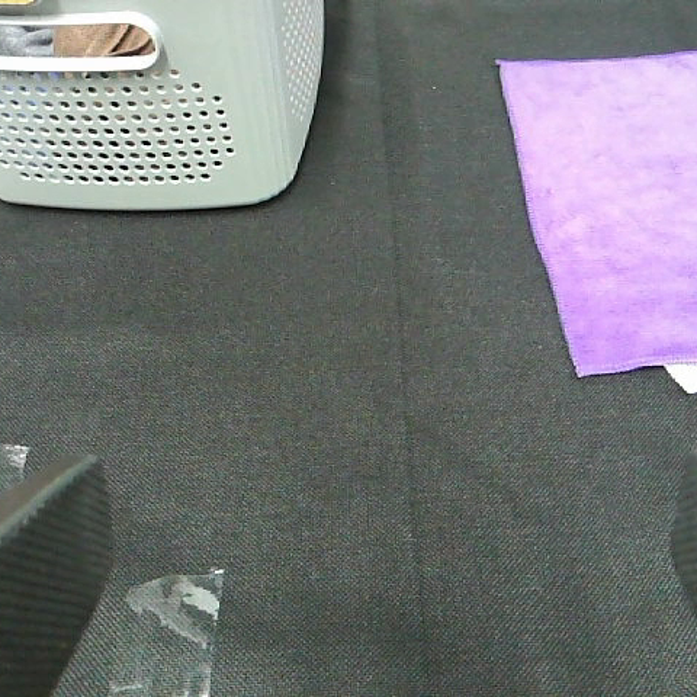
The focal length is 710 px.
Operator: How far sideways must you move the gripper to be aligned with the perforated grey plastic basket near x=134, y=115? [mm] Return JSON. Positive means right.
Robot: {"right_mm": -158}
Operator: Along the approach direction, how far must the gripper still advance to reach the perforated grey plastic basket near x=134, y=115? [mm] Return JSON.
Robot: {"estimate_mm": 370}
